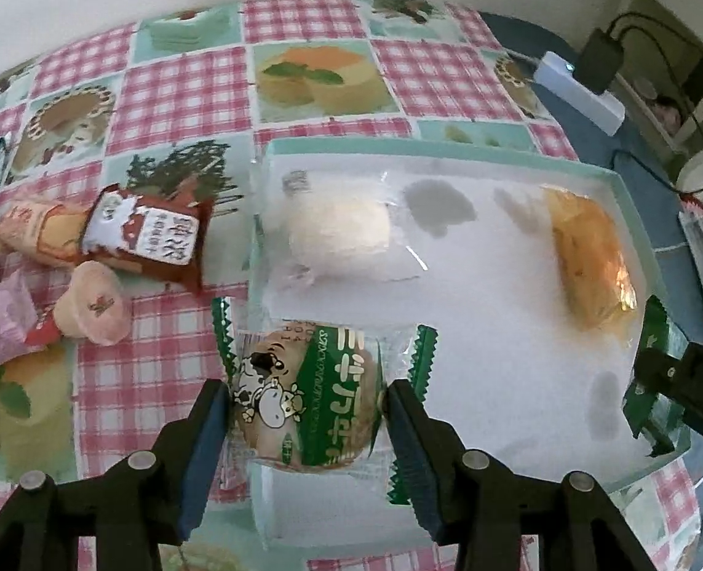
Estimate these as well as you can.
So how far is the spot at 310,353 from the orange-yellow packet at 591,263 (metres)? 0.192 metres
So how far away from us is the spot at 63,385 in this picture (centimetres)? 16.8 centimetres
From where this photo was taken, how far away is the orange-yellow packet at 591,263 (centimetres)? 20.4 centimetres
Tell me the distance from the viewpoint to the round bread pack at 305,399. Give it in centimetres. 10.6 centimetres
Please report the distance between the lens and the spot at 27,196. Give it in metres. 0.175 metres
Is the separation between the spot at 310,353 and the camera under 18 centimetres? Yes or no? Yes
